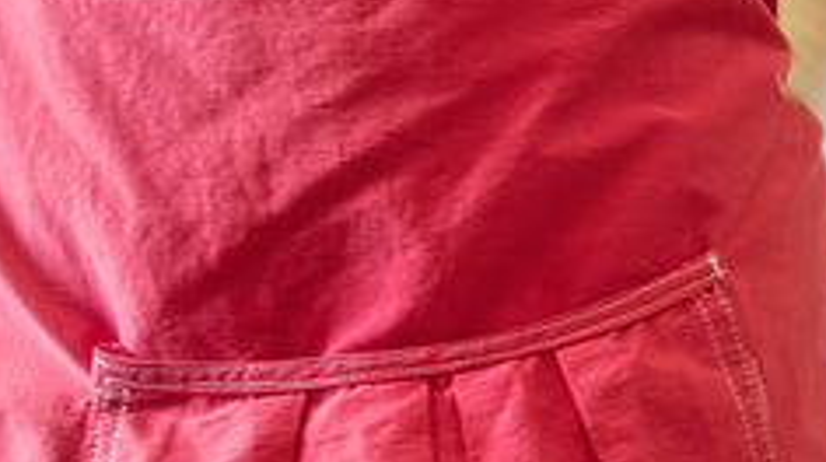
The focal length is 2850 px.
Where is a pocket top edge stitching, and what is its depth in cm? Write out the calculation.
Pixel: (400, 362)
Edge pixels: (99, 390), (722, 278)
Size in the image = sqrt((722 - 99)^2 + (390 - 278)^2) = 633 px
True size: about 20.5 cm
Distance from the camera = focal length * true size / size in the image = 2850 * 20.5 / 633 = 92.3 cm
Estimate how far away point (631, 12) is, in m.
0.946
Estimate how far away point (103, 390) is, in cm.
92.2
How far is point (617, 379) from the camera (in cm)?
92.3
